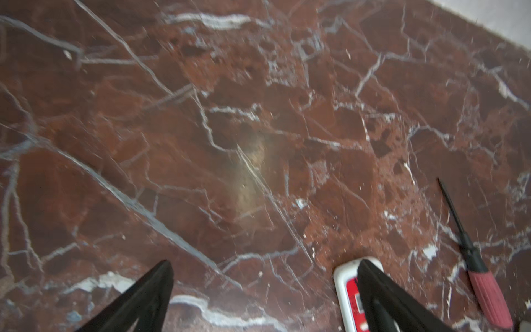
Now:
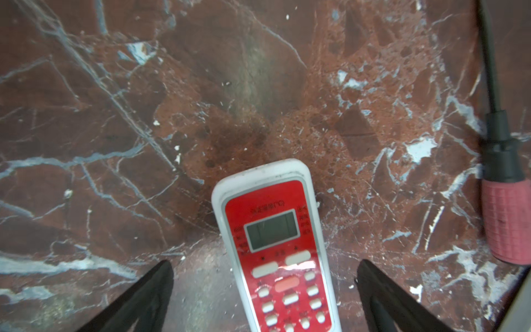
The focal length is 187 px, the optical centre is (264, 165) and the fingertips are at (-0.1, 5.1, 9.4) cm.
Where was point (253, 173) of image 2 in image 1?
[356, 265]
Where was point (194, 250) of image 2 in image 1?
[319, 313]
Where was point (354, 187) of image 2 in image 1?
[400, 273]
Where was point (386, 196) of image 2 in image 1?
[418, 280]
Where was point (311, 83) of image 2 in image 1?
[372, 216]
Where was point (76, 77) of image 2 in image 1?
[273, 214]
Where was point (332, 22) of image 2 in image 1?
[378, 189]
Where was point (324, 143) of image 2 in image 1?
[382, 247]
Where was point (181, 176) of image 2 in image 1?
[314, 265]
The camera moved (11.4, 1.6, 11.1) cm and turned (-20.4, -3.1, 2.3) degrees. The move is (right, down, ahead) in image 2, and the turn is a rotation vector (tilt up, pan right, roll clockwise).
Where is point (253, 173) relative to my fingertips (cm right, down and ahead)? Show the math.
Match in image 1: (356, 265)
Lens distortion: small
With the camera's turn undone = (356, 265) rotated by (20.4, 3.1, -2.3) degrees = (360, 188)
Shift in x = 360 - 253 = 107 px
Pixels from centre = 360 - 264 = 96 px
Depth = (focal length * move right - pixels from centre * move ahead) / shift = (187 * 11.4 - 96 * 11.1) / 107 = (2131.8 - 1065.6) / 107 = 1066.2 / 107 = 10.0 cm
Right of the camera = (x - centre x) * depth / focal length = (253 - 264) * 10.0 / 187 = -0.6 cm
Down from the camera = (y - centre y) * depth / focal length = (173 - 165) * 10.0 / 187 = 0.4 cm
From the fingertips = (right, down, depth) - fingertips = (-0.6, 0.4, 10.0) - (-0.1, 5.1, 9.4) = (-0.5, -4.7, 0.6) cm
Between the fingers? no
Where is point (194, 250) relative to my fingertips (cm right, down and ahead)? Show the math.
Match in image 1: (319, 313)
Lens distortion: small
With the camera's turn undone = (319, 313) rotated by (20.4, 3.1, -2.3) degrees = (323, 225)
Shift in x = 323 - 194 = 129 px
Pixels from centre = 323 - 264 = 59 px
Depth = (focal length * move right - pixels from centre * move ahead) / shift = (187 * 11.4 - 59 * 11.1) / 129 = (2131.8 - 654.9) / 129 = 1476.9 / 129 = 11.4 cm
Right of the camera: about -4.3 cm
Down from the camera: about 4.9 cm
From the fingertips = (right, down, depth) - fingertips = (-4.3, 4.9, 11.4) - (-0.1, 5.1, 9.4) = (-4.2, -0.2, 2.0) cm
Between the fingers? no
